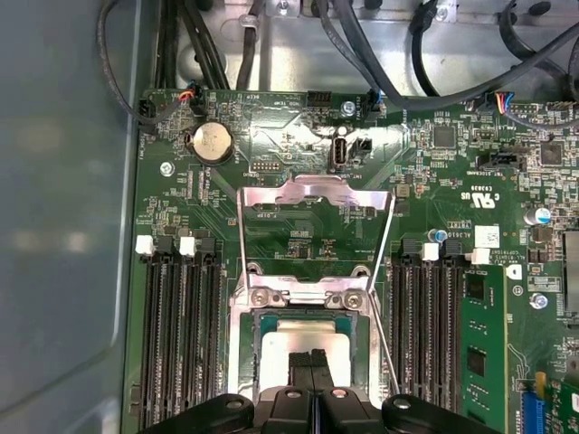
> Which of these two is further from the camera: the spot at (x=431, y=383), the spot at (x=38, y=62)?
The spot at (x=431, y=383).
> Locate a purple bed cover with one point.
Purple bed cover not visible.
> Give me the range from the camera to the spot at (x=578, y=272). Use metres.
0.179m.
> which is deeper the spot at (x=75, y=233) or the thin locking lever at (x=383, y=337)
The thin locking lever at (x=383, y=337).
